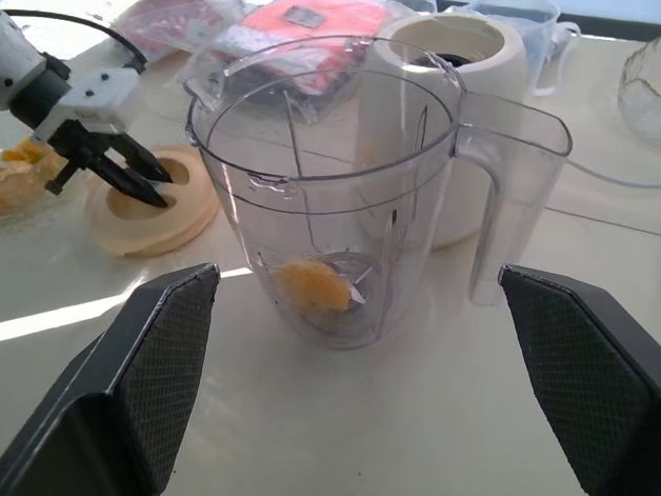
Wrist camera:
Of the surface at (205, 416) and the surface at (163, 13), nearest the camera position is the surface at (205, 416).
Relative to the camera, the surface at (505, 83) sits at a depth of 255 millimeters.
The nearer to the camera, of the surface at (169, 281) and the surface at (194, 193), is the surface at (169, 281).
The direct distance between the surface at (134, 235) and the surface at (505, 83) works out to 312 millimeters.
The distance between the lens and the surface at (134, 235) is 359 millimeters.
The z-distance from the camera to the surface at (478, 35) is 301 millimeters.
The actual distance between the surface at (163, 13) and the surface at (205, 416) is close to 573 millimeters.
